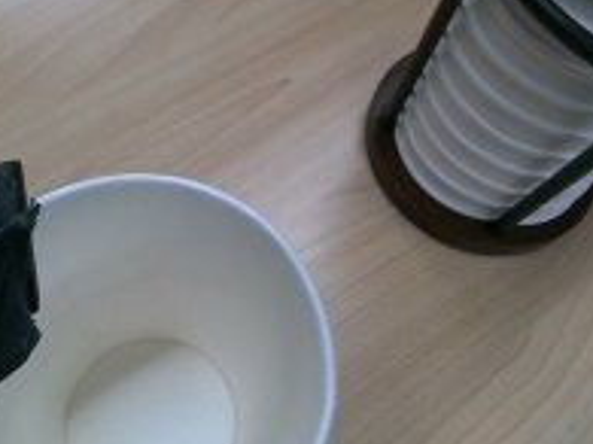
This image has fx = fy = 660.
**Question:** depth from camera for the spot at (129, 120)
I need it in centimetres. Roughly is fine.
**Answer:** Around 29 centimetres.

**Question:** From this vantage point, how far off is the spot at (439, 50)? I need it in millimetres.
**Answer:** Around 230 millimetres.

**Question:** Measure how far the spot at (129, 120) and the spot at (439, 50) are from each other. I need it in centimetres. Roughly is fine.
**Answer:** Around 14 centimetres.

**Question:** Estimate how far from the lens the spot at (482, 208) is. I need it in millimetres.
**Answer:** Around 266 millimetres.

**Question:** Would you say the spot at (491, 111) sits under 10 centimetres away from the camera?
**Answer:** No.

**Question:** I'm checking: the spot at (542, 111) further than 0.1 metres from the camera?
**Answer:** Yes.

